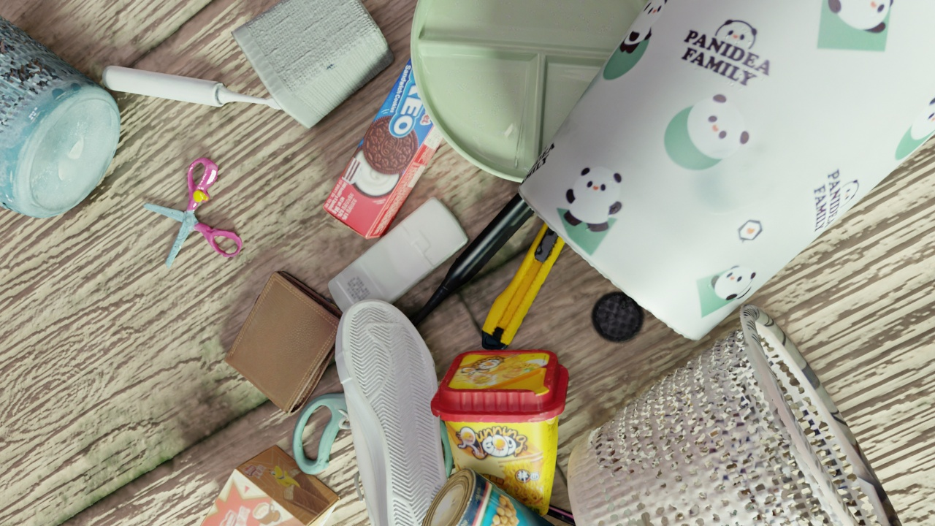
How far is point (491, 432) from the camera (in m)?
0.552
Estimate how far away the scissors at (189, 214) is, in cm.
72.7
